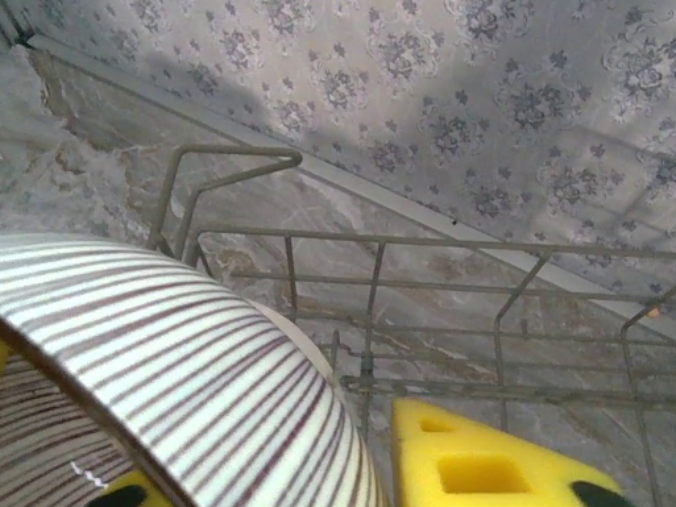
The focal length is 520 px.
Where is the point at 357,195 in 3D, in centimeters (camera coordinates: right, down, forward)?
(2.2, -6.3, 55.2)

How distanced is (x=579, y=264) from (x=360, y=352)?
9.38 inches

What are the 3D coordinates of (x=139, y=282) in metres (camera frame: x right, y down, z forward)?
(-0.024, 0.004, 0.064)

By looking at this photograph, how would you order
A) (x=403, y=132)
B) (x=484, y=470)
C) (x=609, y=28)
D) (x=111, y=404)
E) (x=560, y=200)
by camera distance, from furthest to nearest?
(x=403, y=132) → (x=560, y=200) → (x=609, y=28) → (x=484, y=470) → (x=111, y=404)

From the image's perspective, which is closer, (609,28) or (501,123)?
(609,28)

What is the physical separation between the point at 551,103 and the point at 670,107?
0.260ft

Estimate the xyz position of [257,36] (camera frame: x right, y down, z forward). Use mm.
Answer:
(-77, -208, 486)

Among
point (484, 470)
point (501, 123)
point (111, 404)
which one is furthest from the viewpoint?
point (501, 123)

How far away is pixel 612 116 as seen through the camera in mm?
366

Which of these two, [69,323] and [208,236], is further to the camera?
[208,236]

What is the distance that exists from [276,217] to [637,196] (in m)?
0.332

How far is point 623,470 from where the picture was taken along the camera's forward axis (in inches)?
16.44

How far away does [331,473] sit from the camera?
63 mm

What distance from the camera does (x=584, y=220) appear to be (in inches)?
18.19

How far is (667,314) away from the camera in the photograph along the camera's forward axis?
1.632 ft

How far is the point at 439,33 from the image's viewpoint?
38.4 cm

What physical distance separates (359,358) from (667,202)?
11.27 inches

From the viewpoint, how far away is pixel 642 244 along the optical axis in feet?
1.469

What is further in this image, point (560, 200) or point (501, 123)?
point (560, 200)

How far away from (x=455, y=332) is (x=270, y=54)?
0.319 metres

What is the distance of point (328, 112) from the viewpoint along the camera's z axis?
0.522 metres

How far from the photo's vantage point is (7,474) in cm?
12.2

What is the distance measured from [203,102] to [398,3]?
0.316 meters
